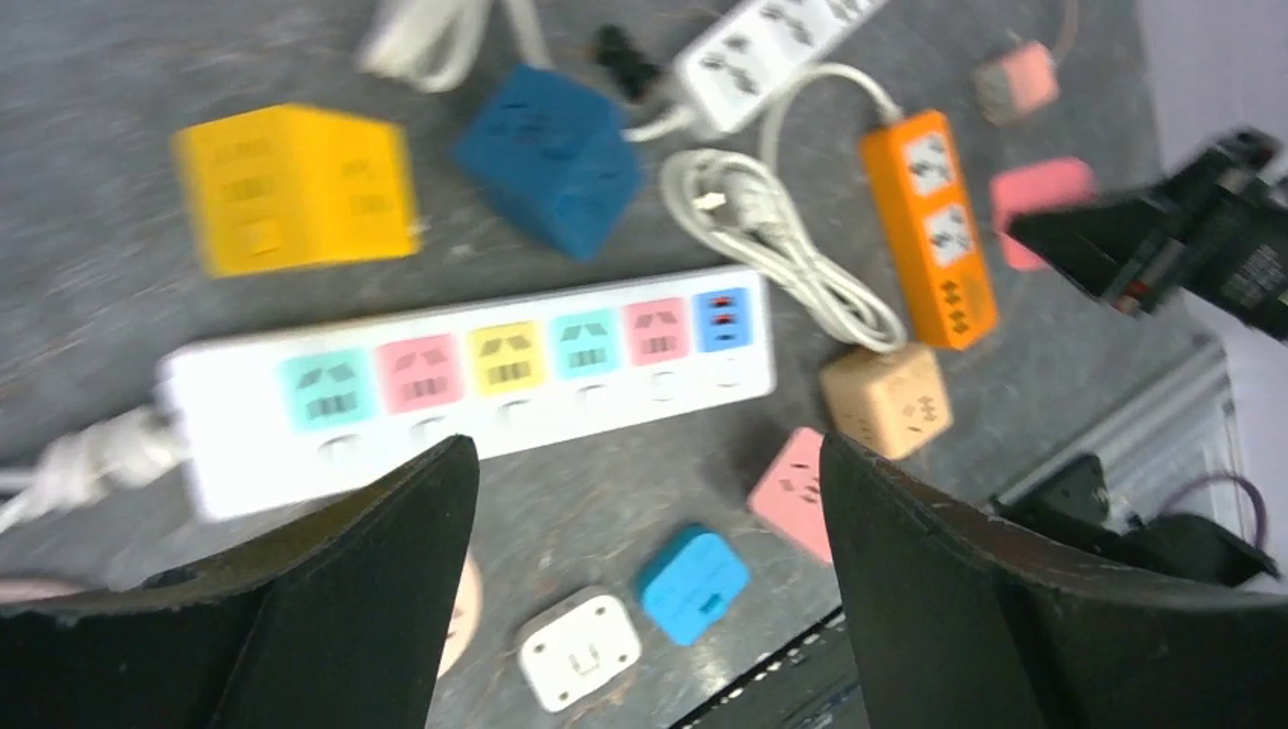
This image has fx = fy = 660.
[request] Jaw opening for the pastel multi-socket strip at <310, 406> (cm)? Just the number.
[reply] 8
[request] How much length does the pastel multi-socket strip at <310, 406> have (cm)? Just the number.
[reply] 30
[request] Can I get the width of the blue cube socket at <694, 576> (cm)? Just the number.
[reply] 6
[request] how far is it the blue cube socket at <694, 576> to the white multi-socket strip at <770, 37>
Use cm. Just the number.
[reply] 32
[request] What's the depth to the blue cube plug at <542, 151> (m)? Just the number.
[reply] 0.29
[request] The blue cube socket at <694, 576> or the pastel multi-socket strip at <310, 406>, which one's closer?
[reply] pastel multi-socket strip
